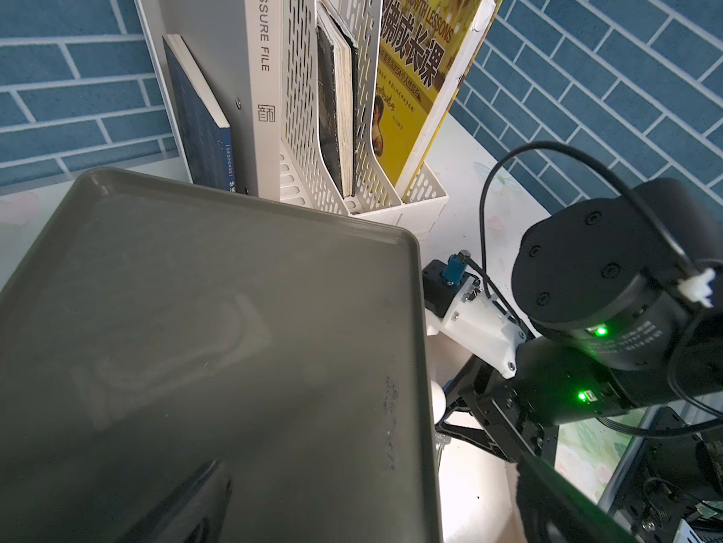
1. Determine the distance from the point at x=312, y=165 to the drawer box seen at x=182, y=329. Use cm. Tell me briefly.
Looks like 35.6 cm.
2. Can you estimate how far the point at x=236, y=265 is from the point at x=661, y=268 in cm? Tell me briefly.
Around 18.4 cm.
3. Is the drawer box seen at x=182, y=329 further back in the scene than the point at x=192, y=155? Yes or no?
no
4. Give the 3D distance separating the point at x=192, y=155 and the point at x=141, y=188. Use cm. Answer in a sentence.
They're about 21.4 cm apart.
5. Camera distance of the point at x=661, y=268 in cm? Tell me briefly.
Depth: 10.5 cm.
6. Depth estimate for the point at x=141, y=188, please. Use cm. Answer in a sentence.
That's 17.8 cm.
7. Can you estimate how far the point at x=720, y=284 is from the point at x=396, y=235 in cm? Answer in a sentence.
They're about 14.7 cm apart.
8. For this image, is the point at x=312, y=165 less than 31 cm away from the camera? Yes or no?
no
